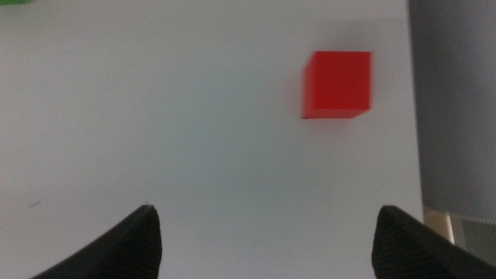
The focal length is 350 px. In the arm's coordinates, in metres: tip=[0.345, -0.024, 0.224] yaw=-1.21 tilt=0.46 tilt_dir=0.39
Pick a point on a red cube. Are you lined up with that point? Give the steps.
Red cube: pixel (336, 92)
Spot straight below the gripper: (258, 196)
Offset right in the picture ≈ 0.064 m
Offset up in the picture ≈ 0.089 m
Picture right, in the arm's axes = (cos(yaw), sin(yaw)) = (cos(-1.21), sin(-1.21)) = (0.353, -0.936)
Picture up, in the arm's axes = (-sin(yaw), cos(yaw)) = (0.936, 0.353)
Move = offset right * picture right + offset up * picture up = 0.064 * (0.353, -0.936) + 0.089 * (0.936, 0.353) = (0.106, -0.028) m
Target = tip + move = (0.345, -0.024) + (0.106, -0.028) = (0.451, -0.052) m
Distance to move = sqrt(0.106^2 + (-0.028)^2) = 0.110 m
Lined up (within 0.02 m)? 0.110 >= 0.02, so no
